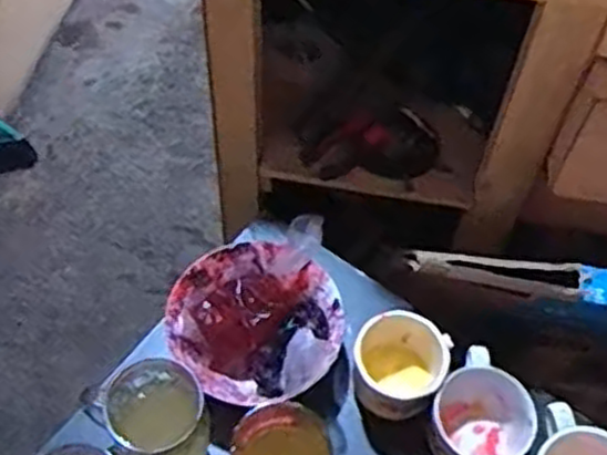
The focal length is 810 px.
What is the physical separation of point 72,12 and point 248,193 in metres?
1.438

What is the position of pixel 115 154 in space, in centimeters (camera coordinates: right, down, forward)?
(-44.1, -17.1, 186.8)

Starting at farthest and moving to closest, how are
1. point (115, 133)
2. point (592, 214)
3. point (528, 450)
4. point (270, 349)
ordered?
point (115, 133) → point (592, 214) → point (270, 349) → point (528, 450)

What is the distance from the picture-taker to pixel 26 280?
172.6cm

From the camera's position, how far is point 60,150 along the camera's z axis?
6.160 feet

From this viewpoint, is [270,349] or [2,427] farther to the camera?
[2,427]

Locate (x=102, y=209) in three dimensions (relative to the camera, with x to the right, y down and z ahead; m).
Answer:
(-0.442, -0.039, 1.754)

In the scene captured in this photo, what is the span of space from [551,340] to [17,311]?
119.6cm

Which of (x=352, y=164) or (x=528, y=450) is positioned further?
(x=352, y=164)

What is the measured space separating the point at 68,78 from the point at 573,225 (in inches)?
57.22

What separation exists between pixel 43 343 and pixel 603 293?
1.286 metres

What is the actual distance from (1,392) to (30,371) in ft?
0.224

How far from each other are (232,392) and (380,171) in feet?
1.085

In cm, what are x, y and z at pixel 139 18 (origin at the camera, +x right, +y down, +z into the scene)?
(-44.0, -55.9, 211.4)

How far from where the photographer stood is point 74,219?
5.765ft

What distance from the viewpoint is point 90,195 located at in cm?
176.6

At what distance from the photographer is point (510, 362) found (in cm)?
91.4

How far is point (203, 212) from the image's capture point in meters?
1.750

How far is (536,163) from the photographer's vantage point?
0.802 meters

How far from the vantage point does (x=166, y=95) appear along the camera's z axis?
194.8 cm

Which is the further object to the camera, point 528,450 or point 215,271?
point 215,271

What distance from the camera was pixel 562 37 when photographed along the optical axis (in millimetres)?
677

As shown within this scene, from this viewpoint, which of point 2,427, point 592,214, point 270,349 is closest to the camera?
point 270,349
